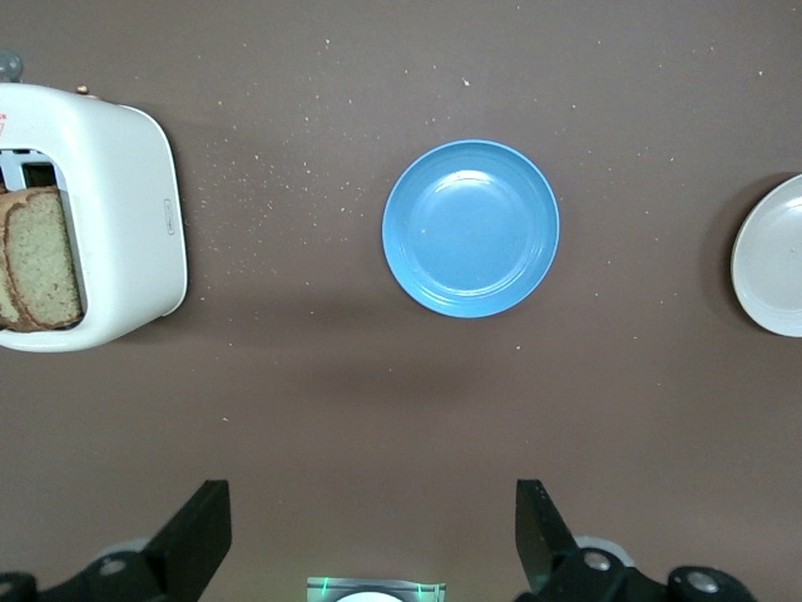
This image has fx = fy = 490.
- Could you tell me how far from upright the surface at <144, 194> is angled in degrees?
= 0
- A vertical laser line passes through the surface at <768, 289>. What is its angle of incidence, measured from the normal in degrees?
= 7
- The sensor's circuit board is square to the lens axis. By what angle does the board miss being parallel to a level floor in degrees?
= 13
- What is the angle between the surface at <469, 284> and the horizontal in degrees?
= 4
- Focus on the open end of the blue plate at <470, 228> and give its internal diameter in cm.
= 18
